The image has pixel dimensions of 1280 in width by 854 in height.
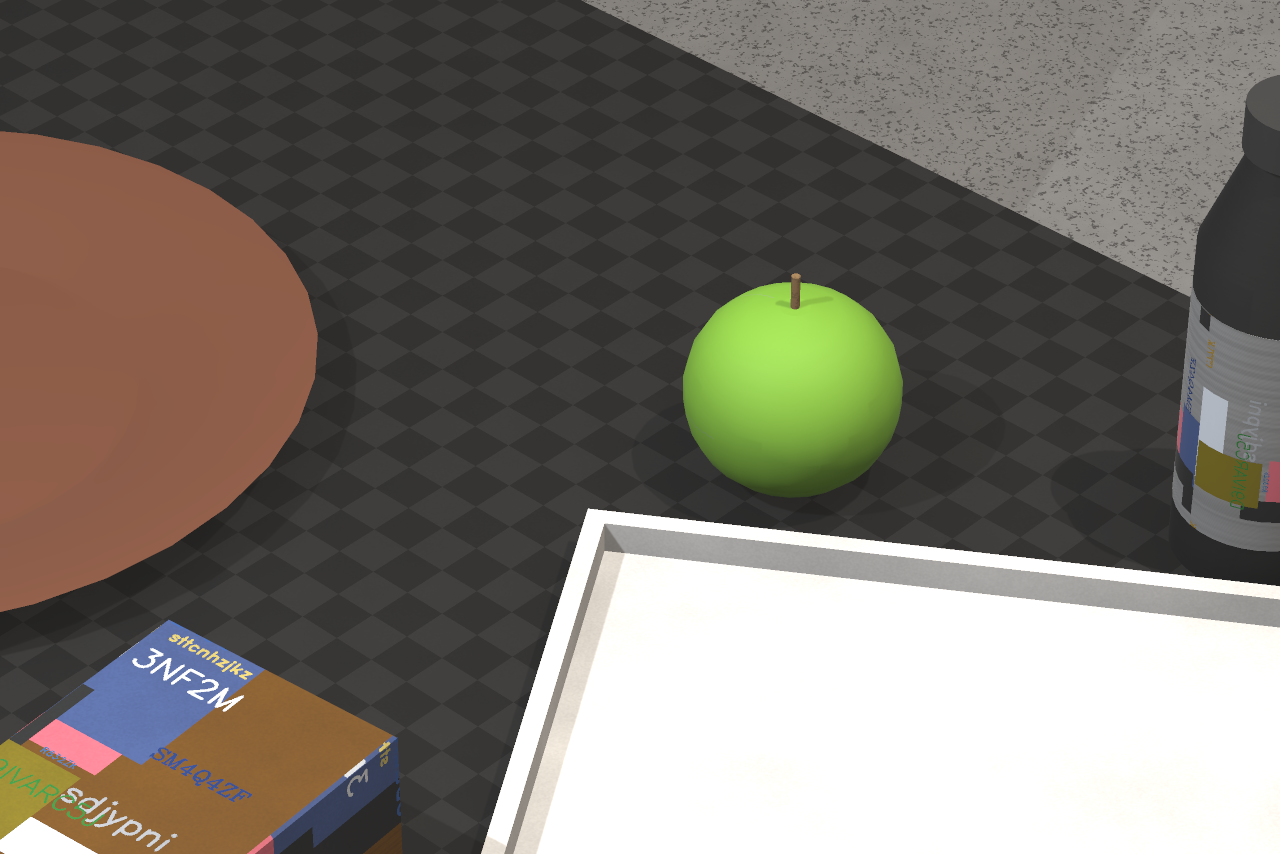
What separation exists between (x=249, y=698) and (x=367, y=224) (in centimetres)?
31.1

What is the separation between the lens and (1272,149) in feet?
3.538

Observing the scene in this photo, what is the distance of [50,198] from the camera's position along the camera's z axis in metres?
1.280

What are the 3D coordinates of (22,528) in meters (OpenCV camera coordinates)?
(-0.168, 0.028, 1.160)

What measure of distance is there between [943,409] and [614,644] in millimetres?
144

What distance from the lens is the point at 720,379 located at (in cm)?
115.4

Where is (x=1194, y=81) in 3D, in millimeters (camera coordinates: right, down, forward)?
(402, -250, 3094)

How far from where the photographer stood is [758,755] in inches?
42.96

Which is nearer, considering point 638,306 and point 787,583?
point 787,583

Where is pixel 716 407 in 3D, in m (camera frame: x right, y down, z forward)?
(0.021, -0.005, 1.156)

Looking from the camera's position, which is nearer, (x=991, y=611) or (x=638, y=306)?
(x=991, y=611)

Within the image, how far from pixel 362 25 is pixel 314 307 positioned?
15.9 cm

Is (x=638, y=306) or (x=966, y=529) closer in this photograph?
(x=966, y=529)

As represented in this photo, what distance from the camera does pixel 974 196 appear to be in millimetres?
1304

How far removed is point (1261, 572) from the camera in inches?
45.06

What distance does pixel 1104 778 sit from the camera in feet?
3.558

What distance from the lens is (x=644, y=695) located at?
111.0 cm

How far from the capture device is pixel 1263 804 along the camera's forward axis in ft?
3.532

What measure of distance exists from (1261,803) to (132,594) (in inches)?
12.04

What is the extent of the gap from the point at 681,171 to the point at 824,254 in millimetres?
62

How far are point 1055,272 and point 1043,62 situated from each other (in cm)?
186.4
